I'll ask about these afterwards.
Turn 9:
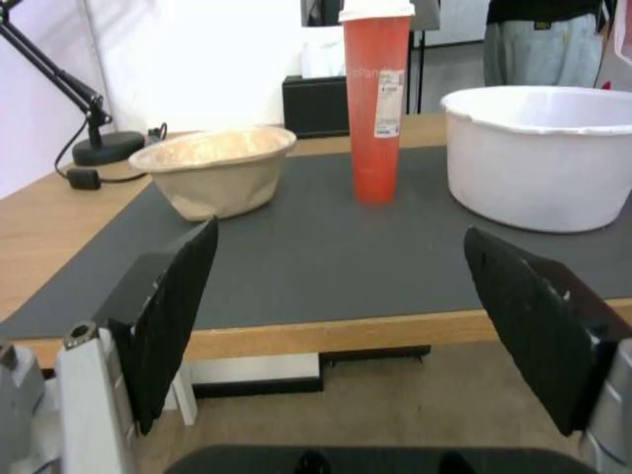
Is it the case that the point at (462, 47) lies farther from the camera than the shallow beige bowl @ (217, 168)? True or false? true
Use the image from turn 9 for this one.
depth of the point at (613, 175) around 312 mm
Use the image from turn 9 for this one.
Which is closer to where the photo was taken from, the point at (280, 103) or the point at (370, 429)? the point at (280, 103)
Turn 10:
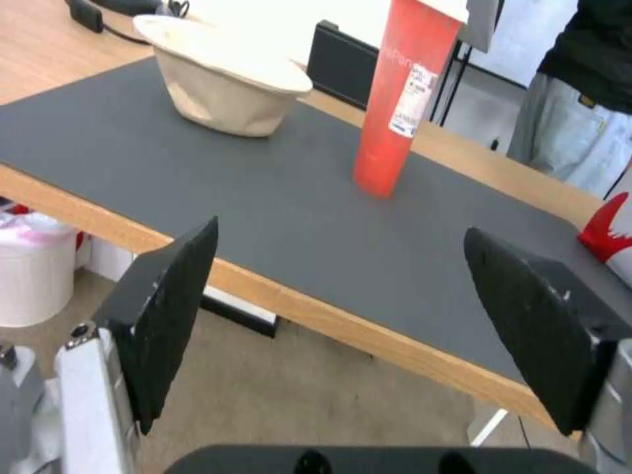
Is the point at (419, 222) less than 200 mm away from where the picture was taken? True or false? false
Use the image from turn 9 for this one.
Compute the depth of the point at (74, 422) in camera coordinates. around 60 mm
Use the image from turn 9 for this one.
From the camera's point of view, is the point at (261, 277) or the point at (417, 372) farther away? the point at (417, 372)
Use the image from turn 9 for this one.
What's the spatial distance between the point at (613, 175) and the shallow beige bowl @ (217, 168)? around 401 mm
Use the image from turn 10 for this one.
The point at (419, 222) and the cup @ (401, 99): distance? around 115 mm
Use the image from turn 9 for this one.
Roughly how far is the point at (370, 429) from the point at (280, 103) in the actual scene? around 823 mm
